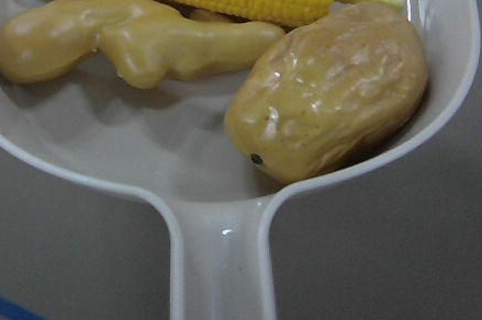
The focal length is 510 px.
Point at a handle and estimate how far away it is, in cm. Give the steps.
Pixel: (223, 304)
Edges: (172, 275), (270, 271)
Apparent span = √((270 - 172)² + (275 - 271)²) = 98 px
True span ≈ 2.8 cm
Distance = focal length · true span / apparent span = 510 · 2.8 / 98 = 14.6 cm
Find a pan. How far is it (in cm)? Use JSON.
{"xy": [153, 147], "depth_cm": 21.3}
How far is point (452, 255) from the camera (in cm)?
31.8
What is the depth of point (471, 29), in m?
0.19
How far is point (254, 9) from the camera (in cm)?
22.6
